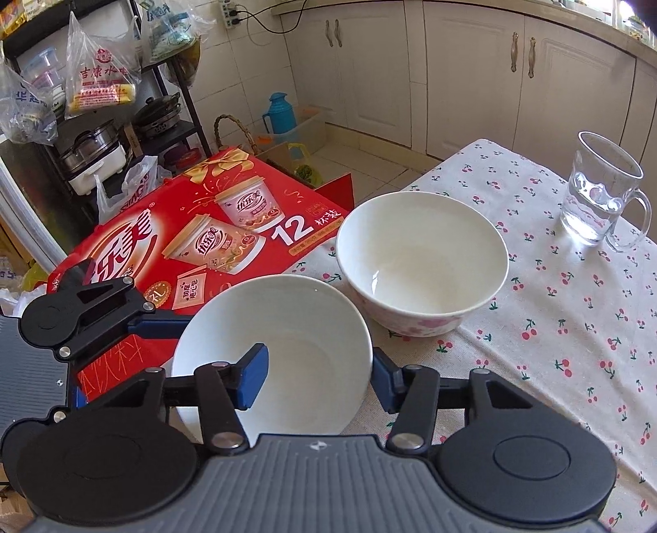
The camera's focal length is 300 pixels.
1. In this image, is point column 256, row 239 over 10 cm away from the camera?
Yes
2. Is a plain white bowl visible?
Yes
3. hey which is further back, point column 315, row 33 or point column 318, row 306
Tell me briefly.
Point column 315, row 33 is more distant.
